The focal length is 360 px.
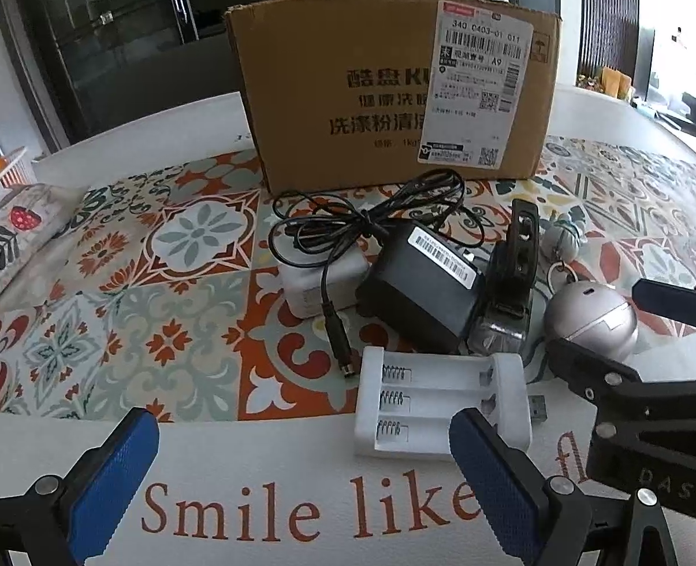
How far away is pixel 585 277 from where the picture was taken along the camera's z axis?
0.652 feet

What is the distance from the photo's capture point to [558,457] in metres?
0.128

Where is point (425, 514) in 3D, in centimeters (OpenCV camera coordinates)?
(3.4, 9.1, 11.9)

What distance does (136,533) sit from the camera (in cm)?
10.8

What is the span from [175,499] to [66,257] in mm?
261

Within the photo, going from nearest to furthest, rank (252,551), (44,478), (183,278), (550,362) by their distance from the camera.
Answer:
1. (44,478)
2. (252,551)
3. (550,362)
4. (183,278)

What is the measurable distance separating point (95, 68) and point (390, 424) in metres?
1.861

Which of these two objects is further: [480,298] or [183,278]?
[183,278]

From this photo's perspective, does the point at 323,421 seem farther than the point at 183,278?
No

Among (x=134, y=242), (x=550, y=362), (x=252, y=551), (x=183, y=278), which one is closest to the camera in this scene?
(x=252, y=551)

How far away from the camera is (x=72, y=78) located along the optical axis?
1.097 m

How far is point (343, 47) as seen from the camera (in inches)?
7.50

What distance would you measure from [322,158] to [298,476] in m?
0.211

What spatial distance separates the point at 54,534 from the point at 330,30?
10.08 inches

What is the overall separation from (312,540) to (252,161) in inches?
12.79

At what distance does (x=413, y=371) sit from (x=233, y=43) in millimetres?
217

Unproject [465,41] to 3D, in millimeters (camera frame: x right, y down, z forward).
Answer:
(84, -163, 190)

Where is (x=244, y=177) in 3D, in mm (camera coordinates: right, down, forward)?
(-93, -98, 307)

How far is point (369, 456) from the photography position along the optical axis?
0.138 metres

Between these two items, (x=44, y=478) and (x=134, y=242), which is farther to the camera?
(x=134, y=242)

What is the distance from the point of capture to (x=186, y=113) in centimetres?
50.8

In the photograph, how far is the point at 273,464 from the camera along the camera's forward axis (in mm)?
136

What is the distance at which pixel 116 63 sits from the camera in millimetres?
1136
